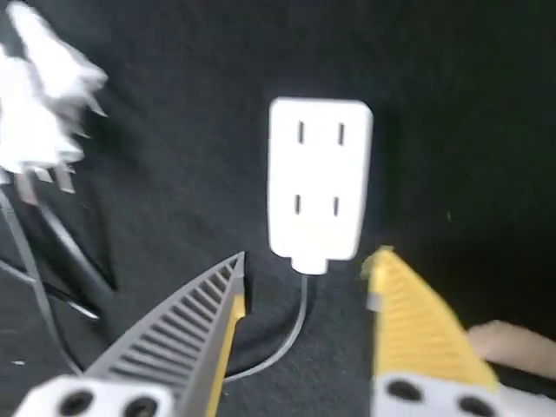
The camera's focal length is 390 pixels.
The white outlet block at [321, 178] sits twelve centimetres from the camera.
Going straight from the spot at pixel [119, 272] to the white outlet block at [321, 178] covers eleven centimetres.
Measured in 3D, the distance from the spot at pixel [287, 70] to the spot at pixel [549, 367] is fourteen centimetres.
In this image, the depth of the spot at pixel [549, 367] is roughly fourteen centimetres.
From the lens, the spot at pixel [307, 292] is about sixteen centimetres away.
